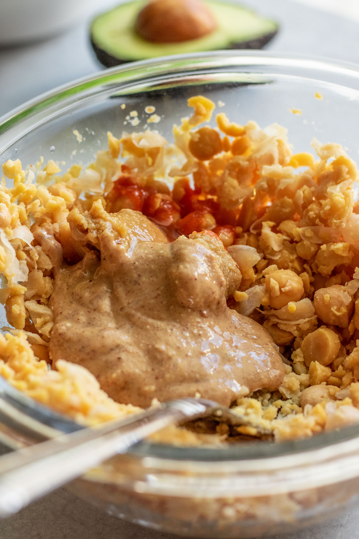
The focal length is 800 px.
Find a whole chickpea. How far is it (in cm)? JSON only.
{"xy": [320, 346], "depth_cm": 22.5}
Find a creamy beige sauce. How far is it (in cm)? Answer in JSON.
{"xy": [156, 318], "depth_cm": 21.7}
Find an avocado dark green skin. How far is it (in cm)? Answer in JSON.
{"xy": [242, 44], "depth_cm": 34.8}
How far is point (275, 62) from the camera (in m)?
0.276
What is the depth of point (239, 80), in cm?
27.6
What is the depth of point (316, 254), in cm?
24.2
